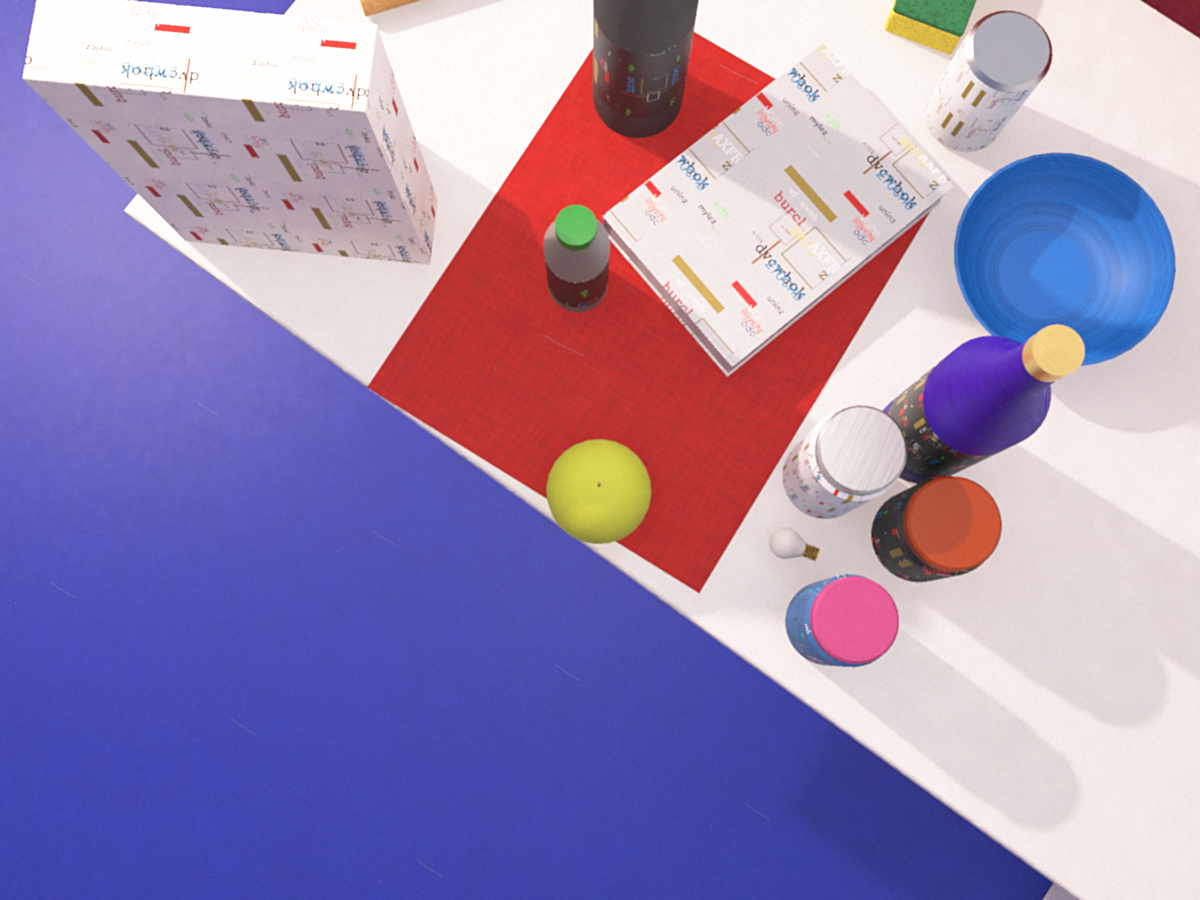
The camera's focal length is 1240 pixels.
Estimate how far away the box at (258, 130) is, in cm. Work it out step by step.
True size ≈ 24.0 cm
Edge pixels: (54, 110), (418, 146)
Apparent size = sqrt((418 - 54)^2 + (146 - 110)^2) = 366 px
Depth = focal length * true size / apparent size = 1240 * 24.0 / 366 = 81.3 cm
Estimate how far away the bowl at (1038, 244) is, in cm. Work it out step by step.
True size ≈ 17.5 cm
Edge pixels: (960, 218), (1172, 291)
Apparent size = sqrt((1172 - 960)^2 + (291 - 218)^2) = 224 px
Depth = focal length * true size / apparent size = 1240 * 17.5 / 224 = 96.9 cm
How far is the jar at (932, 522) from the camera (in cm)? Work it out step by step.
True size ≈ 7.1 cm
Edge pixels: (914, 485), (959, 575)
Apparent size = sqrt((959 - 914)^2 + (575 - 485)^2) = 101 px
Depth = focal length * true size / apparent size = 1240 * 7.1 / 101 = 87.2 cm
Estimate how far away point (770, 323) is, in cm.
98.4
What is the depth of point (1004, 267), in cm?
102.7
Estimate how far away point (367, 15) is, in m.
1.051
